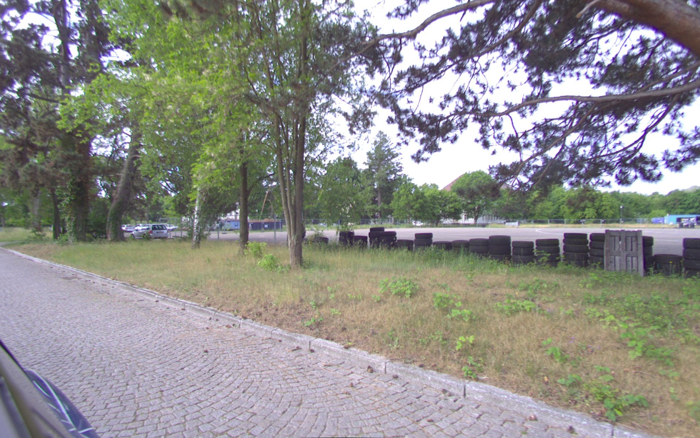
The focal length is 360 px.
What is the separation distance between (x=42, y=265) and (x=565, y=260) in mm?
19277

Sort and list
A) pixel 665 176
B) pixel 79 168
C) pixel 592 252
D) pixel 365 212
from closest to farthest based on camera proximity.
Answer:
pixel 665 176, pixel 592 252, pixel 365 212, pixel 79 168

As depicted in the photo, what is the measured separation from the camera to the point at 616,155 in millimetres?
8422

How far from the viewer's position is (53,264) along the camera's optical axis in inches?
563

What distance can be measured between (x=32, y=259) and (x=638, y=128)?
77.6 feet

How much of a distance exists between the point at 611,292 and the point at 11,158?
2702 cm

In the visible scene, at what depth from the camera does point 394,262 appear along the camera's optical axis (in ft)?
33.0

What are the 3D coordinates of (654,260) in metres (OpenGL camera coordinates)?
(7.77, -1.05, -9.10)

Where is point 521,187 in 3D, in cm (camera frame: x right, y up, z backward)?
(433, 73, -888)

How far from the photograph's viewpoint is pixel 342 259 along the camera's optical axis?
10.9 m

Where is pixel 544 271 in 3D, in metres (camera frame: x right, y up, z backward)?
(4.89, -1.27, -8.92)

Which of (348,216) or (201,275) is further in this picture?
(348,216)

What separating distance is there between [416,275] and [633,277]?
14.5 ft

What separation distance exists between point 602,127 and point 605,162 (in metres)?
0.93

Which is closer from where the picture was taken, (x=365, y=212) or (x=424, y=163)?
(x=424, y=163)

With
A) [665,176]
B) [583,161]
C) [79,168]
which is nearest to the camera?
[583,161]

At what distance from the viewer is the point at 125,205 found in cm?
2351

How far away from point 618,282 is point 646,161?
11.9ft

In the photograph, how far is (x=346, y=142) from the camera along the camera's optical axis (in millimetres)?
10232

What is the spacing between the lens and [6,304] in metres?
6.98

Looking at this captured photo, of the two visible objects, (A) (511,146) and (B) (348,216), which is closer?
(A) (511,146)

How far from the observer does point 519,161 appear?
895 cm

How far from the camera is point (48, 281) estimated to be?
10.4m
